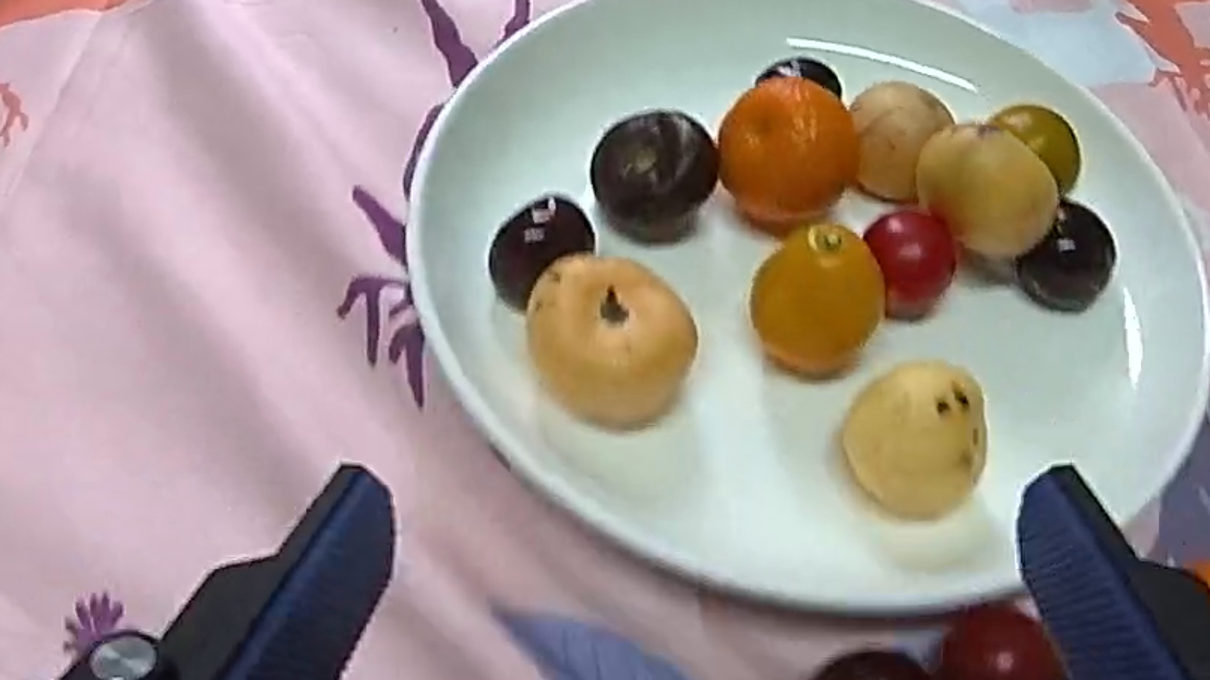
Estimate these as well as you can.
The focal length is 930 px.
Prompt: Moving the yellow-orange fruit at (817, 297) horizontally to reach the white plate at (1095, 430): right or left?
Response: Right.

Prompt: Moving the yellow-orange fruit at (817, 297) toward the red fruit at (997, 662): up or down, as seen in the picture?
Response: Down.

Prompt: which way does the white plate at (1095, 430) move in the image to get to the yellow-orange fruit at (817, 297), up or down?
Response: Up.

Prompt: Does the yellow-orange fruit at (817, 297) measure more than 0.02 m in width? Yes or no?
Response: Yes.

